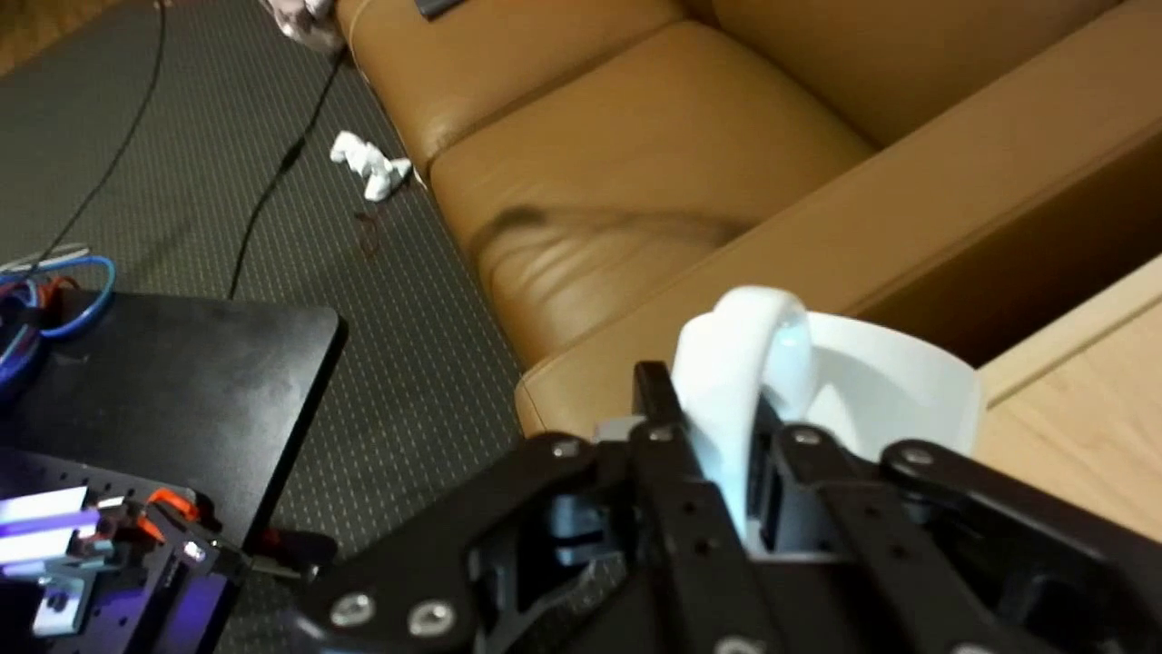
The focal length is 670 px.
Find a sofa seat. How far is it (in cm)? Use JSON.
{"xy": [611, 183], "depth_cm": 88.9}
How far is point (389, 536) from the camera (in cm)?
9.6
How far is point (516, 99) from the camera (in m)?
1.069
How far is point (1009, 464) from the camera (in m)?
0.332
